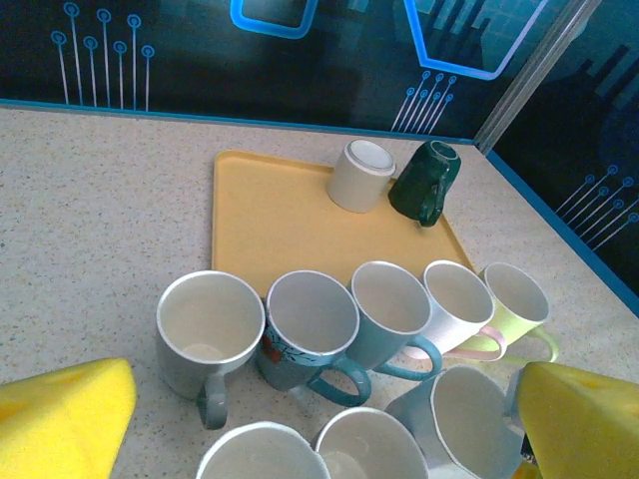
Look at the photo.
### If a card slides sideways across the lens and the grey mug at [210, 329] is still visible after the cream mug at [359, 177] is hidden, which side did the card come from, left or right?
A: left
B: right
B

### If your eyes travel down the frame, which of the light blue mug at [390, 304] or the dark green mug at [425, 182] is the final one they meet?
A: the light blue mug
B: the dark green mug
A

### If a robot misplaced the pink-handled mug at [459, 299] onto the cream mug at [359, 177]'s location, which direction in the image fixes it, left or right?
A: left
B: right
B

